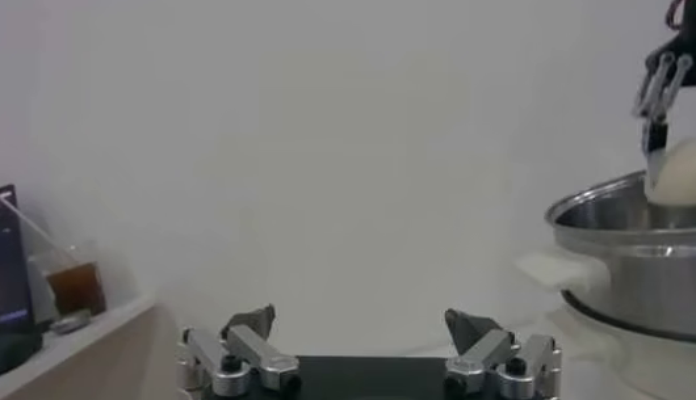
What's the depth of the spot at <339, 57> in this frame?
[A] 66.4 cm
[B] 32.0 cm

[A]

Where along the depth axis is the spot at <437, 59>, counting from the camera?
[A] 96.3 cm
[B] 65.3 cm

[B]

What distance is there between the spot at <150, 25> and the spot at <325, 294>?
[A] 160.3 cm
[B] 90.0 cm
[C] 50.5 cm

[C]

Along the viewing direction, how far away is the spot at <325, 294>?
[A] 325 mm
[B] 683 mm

[B]

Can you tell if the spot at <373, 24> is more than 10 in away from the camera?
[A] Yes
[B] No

[A]

